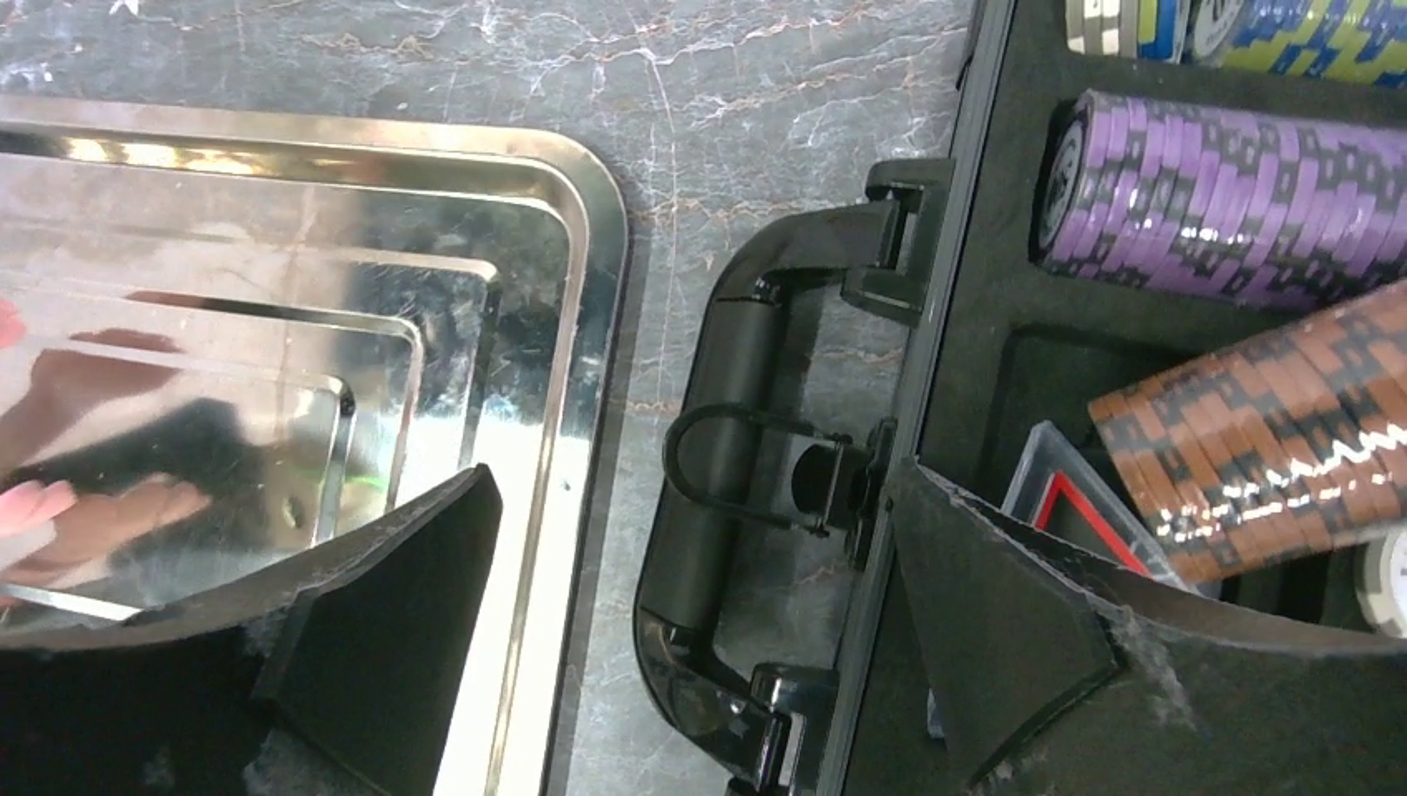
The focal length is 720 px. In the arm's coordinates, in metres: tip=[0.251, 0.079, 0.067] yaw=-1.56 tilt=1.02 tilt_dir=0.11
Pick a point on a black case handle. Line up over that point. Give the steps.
Black case handle: pixel (732, 431)
Where the gripper would land: (717, 482)
Error right in the picture ~ 0.004 m
Error up in the picture ~ 0.013 m
Picture right, in the arm's axes = (cos(yaw), sin(yaw)) = (cos(-1.56), sin(-1.56)) = (0.011, -1.000)
Picture up, in the arm's axes = (-sin(yaw), cos(yaw)) = (1.000, 0.011)
Move = error right * picture right + error up * picture up = 0.004 * (0.011, -1.000) + 0.013 * (1.000, 0.011) = (0.013, -0.004) m
Goal = tip + move = (0.251, 0.079) + (0.013, -0.004) = (0.264, 0.075) m
Distance to move = sqrt(0.013**2 + (-0.004)**2) = 0.014 m
Lined up to begin with (within 0.02 m)? 0.014 < 0.02, so yes
